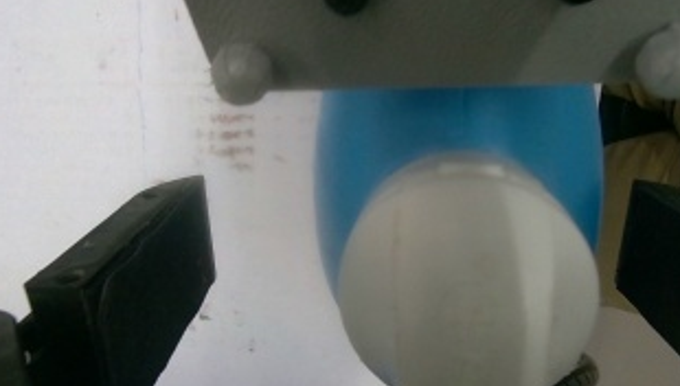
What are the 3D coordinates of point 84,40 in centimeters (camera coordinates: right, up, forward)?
(-16.9, 10.1, 31.9)

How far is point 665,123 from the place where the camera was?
44.2cm

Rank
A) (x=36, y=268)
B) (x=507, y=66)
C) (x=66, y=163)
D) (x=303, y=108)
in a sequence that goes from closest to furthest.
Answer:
(x=507, y=66)
(x=303, y=108)
(x=66, y=163)
(x=36, y=268)

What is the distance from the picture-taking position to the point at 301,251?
337 mm

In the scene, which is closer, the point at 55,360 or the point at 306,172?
the point at 55,360

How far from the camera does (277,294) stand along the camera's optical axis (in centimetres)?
34.7

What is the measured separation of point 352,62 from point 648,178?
0.451 meters

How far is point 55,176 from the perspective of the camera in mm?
345

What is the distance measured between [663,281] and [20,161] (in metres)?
0.388

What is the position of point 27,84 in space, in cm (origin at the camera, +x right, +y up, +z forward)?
(-21.2, 7.4, 33.1)

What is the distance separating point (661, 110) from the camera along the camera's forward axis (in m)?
0.435

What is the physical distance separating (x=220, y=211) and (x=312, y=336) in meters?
0.112

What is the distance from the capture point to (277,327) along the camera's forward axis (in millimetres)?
354

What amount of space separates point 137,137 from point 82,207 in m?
0.068

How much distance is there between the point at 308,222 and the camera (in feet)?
1.087

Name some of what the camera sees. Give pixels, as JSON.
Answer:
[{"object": "white cap", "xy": [470, 284]}]

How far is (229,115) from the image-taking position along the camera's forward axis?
0.320 m

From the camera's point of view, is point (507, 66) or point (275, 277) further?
point (275, 277)
